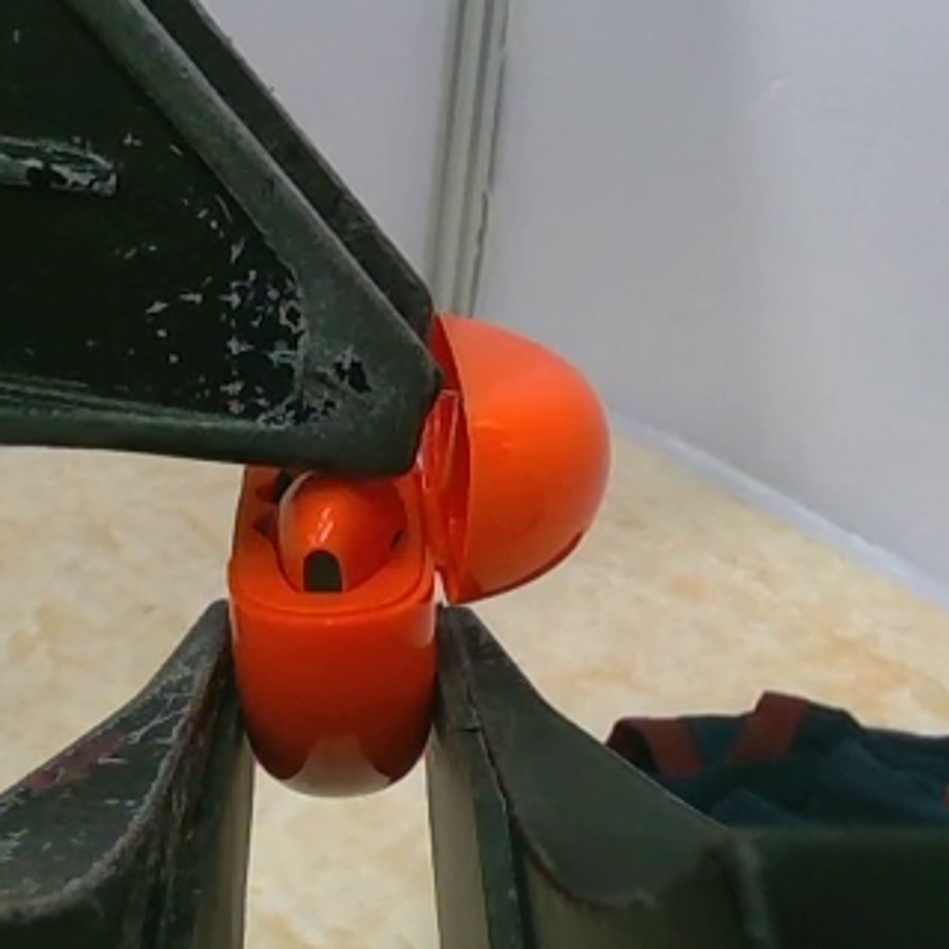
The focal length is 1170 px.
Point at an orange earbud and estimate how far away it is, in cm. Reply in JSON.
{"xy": [343, 566], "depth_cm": 10.9}
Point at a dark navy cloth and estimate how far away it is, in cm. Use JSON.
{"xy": [780, 766], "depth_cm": 43.0}
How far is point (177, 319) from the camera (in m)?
0.10
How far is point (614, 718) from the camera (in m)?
0.54
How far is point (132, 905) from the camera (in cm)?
6.4
